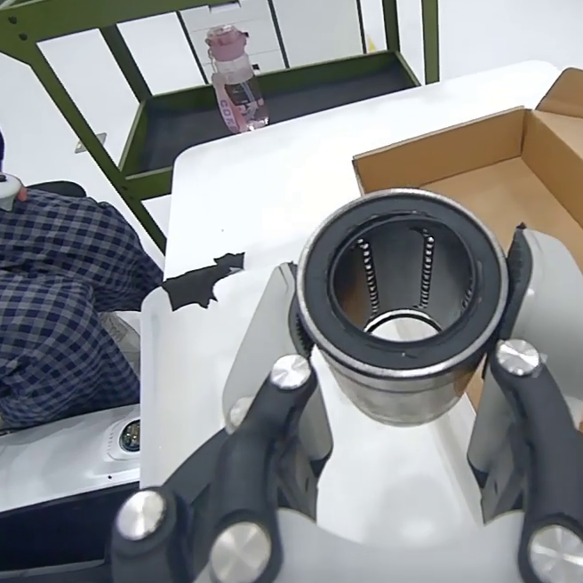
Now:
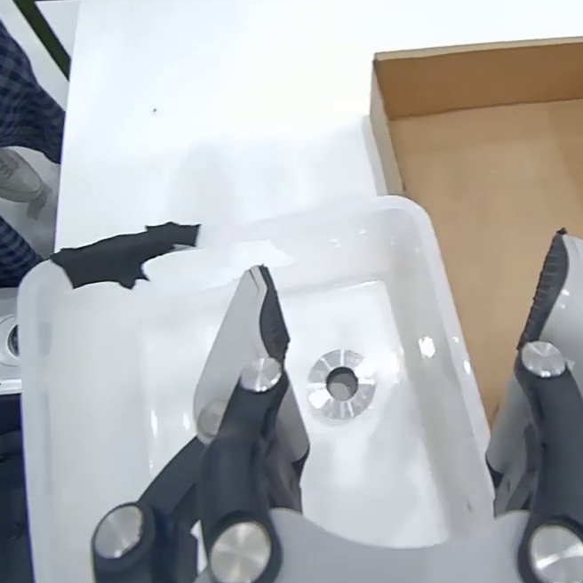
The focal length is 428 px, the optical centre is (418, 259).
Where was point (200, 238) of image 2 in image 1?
[245, 262]
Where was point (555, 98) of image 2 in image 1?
[496, 160]
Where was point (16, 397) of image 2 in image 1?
[123, 486]
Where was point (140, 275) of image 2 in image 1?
[212, 296]
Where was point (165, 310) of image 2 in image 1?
[231, 342]
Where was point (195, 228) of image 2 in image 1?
[242, 255]
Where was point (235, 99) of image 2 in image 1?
[274, 213]
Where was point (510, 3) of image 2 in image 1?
[457, 114]
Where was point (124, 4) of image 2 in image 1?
[201, 176]
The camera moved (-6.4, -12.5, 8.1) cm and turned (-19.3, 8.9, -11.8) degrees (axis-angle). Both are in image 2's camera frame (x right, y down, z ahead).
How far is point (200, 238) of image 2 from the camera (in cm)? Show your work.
Same point in image 1: (245, 262)
Lens distortion: small
Corrected for the turn = (245, 262) rotated by (19.3, -8.9, 11.8) degrees = (165, 57)
Shift in y = 57 - 238 = -181 px
Pixels from centre = 57 - 259 = -202 px
Depth = (focal length * move down - pixels from centre * move ahead) / shift = (428 * (-12.5) - (-202) * 8.1) / (-181) = (-5350 - (-1636.2)) / (-181) = -3713.8 / (-181) = 20.5 cm
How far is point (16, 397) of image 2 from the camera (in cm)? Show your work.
Same point in image 1: (123, 486)
Lens distortion: too large to triangulate
Depth ≈ 45.1 cm
